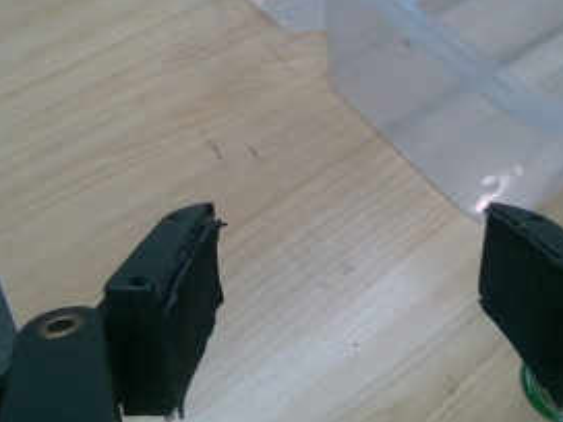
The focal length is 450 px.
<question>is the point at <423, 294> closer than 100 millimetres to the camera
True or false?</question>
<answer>false</answer>
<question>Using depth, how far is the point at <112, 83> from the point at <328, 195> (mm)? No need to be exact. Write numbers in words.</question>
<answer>one hundred ninety-one millimetres</answer>
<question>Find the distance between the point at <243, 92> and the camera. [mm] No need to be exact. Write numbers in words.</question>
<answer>three hundred twenty-eight millimetres</answer>
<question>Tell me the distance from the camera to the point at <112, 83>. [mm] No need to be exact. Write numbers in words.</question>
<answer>three hundred forty-five millimetres</answer>
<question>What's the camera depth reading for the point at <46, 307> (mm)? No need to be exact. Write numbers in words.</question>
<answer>two hundred fifty-seven millimetres</answer>
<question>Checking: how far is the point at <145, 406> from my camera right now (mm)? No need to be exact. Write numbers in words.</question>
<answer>seventy-four millimetres</answer>
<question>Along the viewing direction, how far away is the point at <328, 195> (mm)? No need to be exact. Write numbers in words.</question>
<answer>two hundred seventy-seven millimetres</answer>
